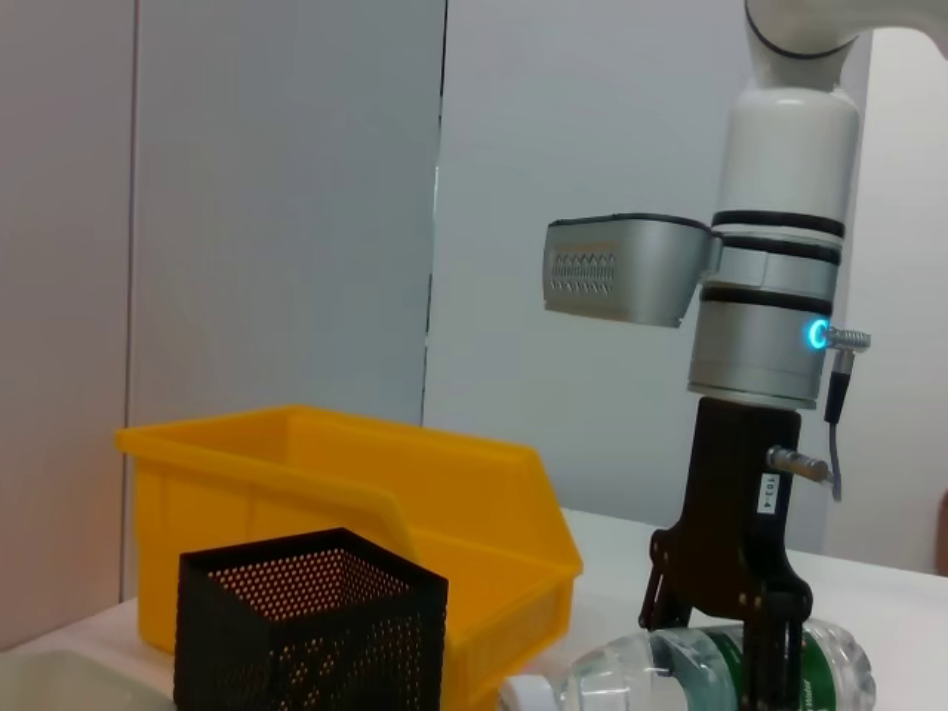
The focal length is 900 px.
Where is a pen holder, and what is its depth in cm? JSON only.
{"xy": [313, 624], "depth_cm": 28.3}
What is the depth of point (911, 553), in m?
2.40
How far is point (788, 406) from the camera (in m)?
0.35
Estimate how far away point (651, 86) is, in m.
0.86
